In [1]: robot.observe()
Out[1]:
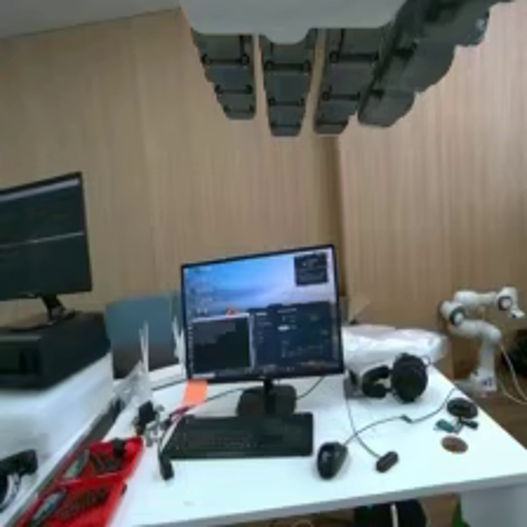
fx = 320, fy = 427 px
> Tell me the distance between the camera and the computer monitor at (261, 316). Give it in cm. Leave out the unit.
110
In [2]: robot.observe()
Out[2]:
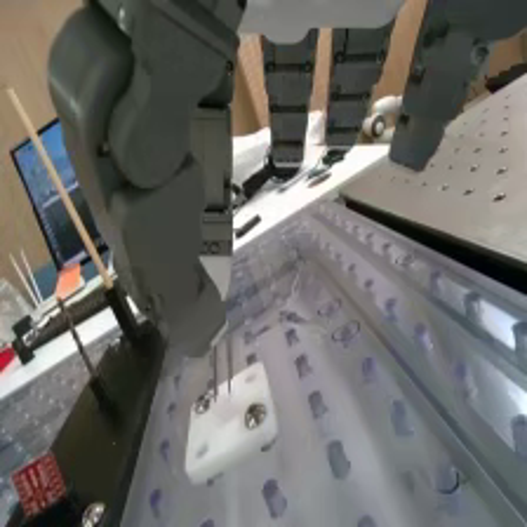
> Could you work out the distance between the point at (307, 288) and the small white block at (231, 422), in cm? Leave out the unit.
10
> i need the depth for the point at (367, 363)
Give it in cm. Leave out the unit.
14
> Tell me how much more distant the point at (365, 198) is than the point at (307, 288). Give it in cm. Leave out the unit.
8
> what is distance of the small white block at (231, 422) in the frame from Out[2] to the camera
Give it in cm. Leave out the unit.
14
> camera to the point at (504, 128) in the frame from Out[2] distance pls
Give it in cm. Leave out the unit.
27
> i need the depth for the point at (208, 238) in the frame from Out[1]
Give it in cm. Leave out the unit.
281
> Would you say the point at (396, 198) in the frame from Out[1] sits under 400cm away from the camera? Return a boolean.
true
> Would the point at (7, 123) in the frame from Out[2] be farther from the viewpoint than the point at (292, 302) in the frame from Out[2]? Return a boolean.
true
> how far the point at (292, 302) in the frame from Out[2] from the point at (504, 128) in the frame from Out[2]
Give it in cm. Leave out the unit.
22
